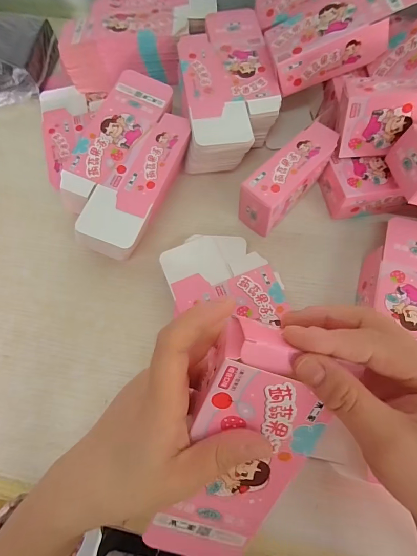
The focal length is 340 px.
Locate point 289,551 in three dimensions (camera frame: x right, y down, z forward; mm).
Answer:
(75, 253, 315)

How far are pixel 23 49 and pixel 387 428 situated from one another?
0.621m

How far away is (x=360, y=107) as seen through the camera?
0.355m

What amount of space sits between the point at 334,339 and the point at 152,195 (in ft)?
0.895

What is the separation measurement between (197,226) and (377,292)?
8.80 inches

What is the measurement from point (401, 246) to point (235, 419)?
286mm

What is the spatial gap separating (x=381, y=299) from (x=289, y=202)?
0.145 meters

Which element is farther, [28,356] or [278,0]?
[278,0]

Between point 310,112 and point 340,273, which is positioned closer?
point 340,273

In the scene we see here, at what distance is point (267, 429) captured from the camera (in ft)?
0.634

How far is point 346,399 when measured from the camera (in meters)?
0.162

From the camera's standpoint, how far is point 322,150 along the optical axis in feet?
1.254

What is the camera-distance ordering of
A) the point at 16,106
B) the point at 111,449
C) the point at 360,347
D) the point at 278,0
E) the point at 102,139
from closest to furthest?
the point at 360,347, the point at 111,449, the point at 102,139, the point at 278,0, the point at 16,106

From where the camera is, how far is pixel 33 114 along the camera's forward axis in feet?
1.654

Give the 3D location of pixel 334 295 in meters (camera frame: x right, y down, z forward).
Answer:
(0.146, 0.020, 0.394)

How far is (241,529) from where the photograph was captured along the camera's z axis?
0.729ft

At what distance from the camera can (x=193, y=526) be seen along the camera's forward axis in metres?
0.226

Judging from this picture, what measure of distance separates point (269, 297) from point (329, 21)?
32.5cm

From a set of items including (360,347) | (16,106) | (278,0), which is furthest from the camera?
(16,106)

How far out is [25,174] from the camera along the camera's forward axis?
0.478 meters

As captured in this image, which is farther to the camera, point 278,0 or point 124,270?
point 278,0

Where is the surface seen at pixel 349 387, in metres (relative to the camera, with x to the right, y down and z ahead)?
(0.067, 0.052, 0.163)

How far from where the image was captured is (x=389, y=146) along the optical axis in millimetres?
382
